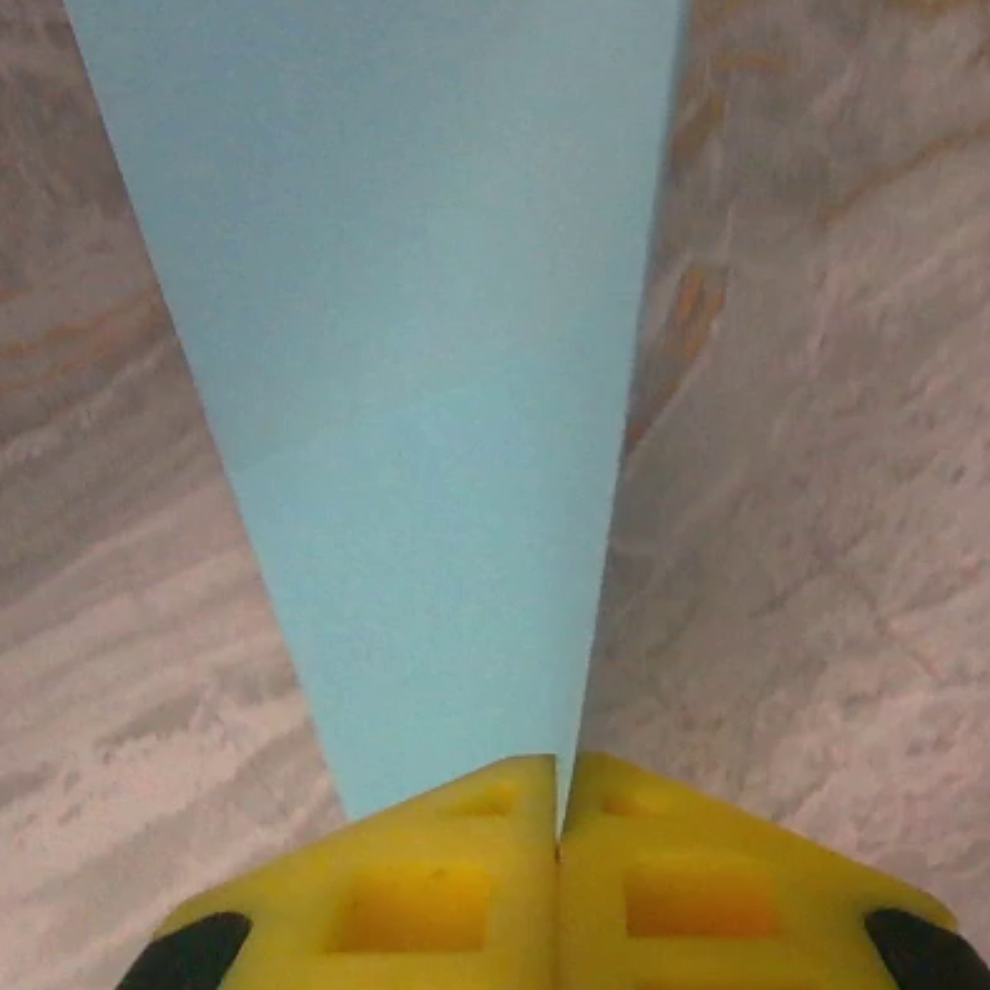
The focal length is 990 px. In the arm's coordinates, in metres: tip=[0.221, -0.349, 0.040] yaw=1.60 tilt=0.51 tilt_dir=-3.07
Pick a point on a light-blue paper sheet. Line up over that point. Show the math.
Light-blue paper sheet: at (410, 290)
Spot straight below the gripper: (555, 754)
Gap right in the image ≈ -0.016 m
Gap up in the image ≈ 0.055 m
Image right, in the arm's axes = (cos(yaw), sin(yaw)) = (cos(1.60), sin(1.60)) = (-0.029, 1.000)
Image up, in the arm's axes = (-sin(yaw), cos(yaw)) = (-1.000, -0.029)
Move = gap right · image right + gap up · image up = -0.016 · (-0.029, 1.000) + 0.055 · (-1.000, -0.029) = (-0.055, -0.018) m
New position = tip + move = (0.221, -0.349) + (-0.055, -0.018) = (0.166, -0.367) m
Distance to move = √((-0.055)² + (-0.018)²) = 0.058 m
Lined up to begin with (within 0.02 m)? 0.058 ≥ 0.02, so no
